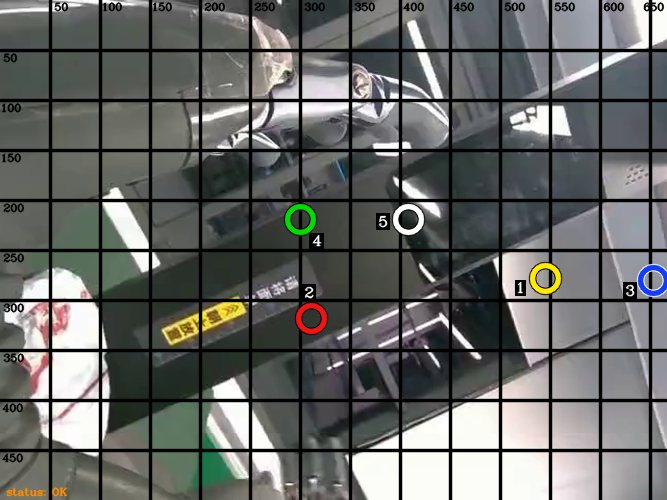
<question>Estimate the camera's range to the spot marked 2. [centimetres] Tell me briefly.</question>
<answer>48.0 cm from the camera.</answer>
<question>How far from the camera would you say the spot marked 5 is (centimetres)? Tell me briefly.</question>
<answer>47.0 cm or so.</answer>
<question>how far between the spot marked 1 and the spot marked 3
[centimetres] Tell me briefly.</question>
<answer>That's roughly 65.7 cm.</answer>
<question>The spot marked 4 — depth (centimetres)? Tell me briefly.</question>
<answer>Its depth is about 45.2 cm.</answer>
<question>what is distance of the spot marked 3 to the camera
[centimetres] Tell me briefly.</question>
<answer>The camera is 270.5 cm from the spot marked 3.</answer>
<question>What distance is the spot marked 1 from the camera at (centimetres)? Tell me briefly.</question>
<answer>Roughly 272.4 cm from the viewpoint.</answer>
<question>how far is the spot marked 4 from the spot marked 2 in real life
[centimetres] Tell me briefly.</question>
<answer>10.9 cm or so.</answer>
